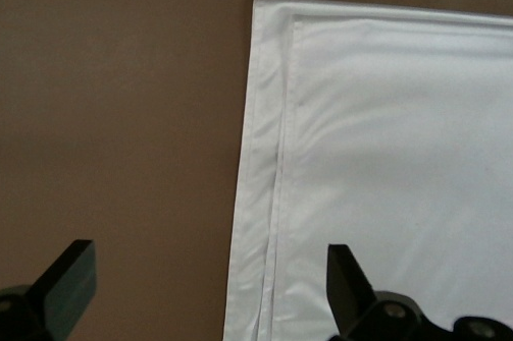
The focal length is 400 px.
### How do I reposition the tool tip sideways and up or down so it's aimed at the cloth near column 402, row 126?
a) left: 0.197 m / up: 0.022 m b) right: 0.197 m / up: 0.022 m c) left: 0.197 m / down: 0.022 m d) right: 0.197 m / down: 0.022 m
b) right: 0.197 m / up: 0.022 m

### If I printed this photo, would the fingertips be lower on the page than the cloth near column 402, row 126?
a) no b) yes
b) yes

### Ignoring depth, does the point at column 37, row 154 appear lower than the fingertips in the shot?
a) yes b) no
b) no

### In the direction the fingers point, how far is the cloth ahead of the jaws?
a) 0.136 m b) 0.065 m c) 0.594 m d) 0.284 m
d) 0.284 m

